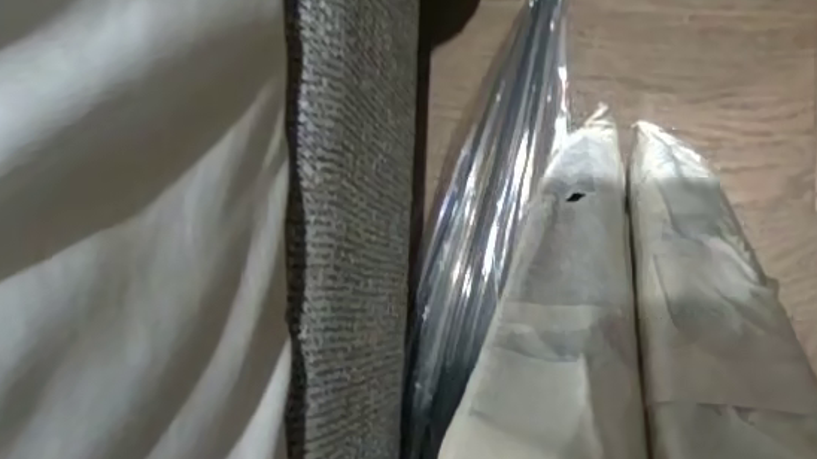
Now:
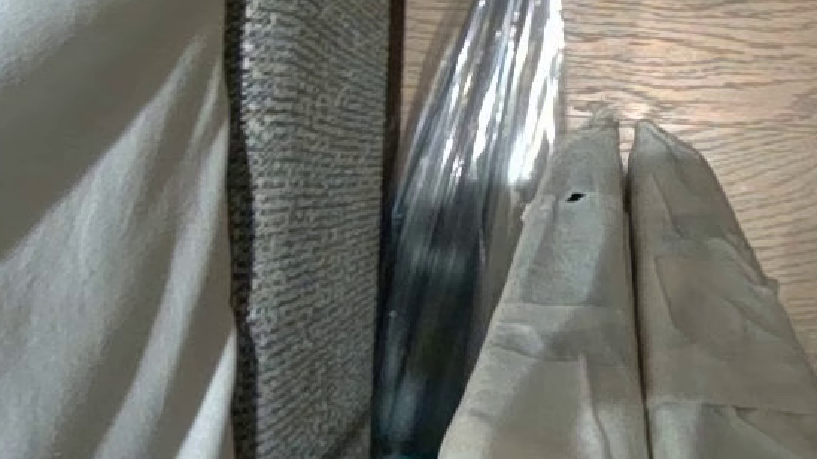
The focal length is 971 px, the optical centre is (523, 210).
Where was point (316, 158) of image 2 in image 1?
[357, 210]
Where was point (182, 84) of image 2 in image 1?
[257, 118]
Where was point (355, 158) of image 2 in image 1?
[387, 222]
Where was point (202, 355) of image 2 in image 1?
[262, 357]
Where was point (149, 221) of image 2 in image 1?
[233, 220]
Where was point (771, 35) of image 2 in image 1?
[761, 124]
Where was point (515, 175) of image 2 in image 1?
hidden
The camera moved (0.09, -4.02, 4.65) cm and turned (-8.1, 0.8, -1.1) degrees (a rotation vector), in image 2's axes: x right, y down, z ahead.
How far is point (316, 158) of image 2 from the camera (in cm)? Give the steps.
In image 1: (357, 210)
Lens distortion: small
With the camera's turn undone = (357, 210) rotated by (8.1, -0.8, 1.1) degrees = (343, 68)
Shift in y = 68 - 158 = -90 px
Pixels from centre = 68 - 210 = -142 px
Depth = (focal length * move down - pixels from centre * move ahead) / shift = (971 * (-4.02) - (-142) * 4.65) / (-90) = (-3903.42 - (-660.3)) / (-90) = -3243.12 / (-90) = 36.0 cm
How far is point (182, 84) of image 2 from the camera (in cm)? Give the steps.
In image 1: (257, 118)
Lens distortion: small
With the camera's turn undone = (257, 118) rotated by (8.1, -0.8, 1.1) degrees = (239, -29)
Shift in y = -29 - 84 = -113 px
Pixels from centre = -29 - 210 = -239 px
Depth = (focal length * move down - pixels from centre * move ahead) / shift = (971 * (-4.02) - (-239) * 4.65) / (-113) = (-3903.42 - (-1111.35)) / (-113) = -2792.07 / (-113) = 24.7 cm
